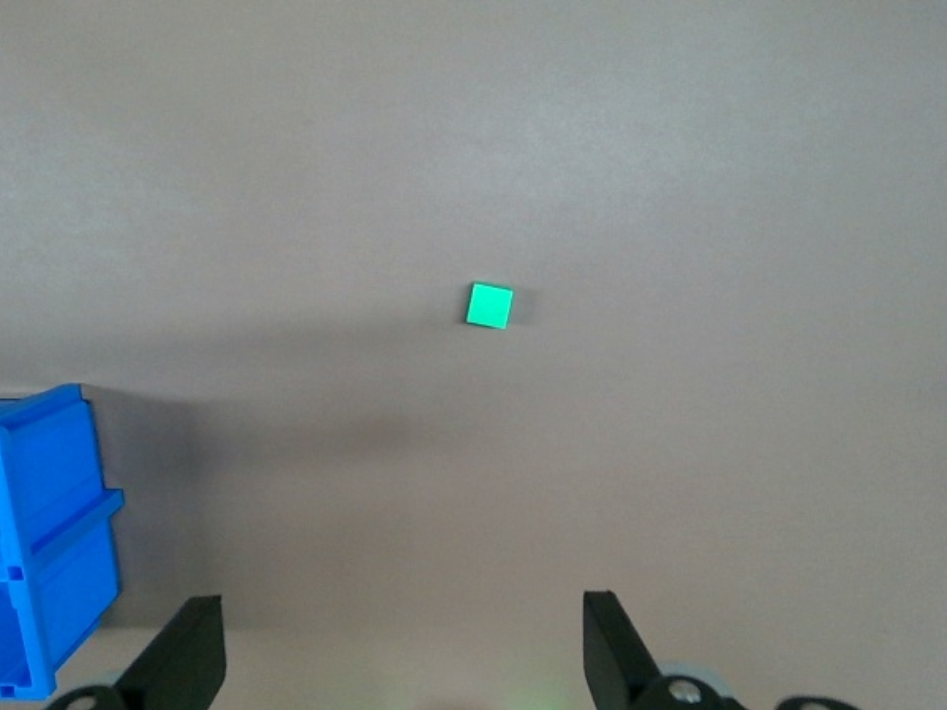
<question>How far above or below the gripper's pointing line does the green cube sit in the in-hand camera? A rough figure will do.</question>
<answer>88 millimeters up</answer>
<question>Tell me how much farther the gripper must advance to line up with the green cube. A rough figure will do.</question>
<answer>~399 millimeters</answer>
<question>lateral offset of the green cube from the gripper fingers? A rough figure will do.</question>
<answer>54 millimeters to the right</answer>
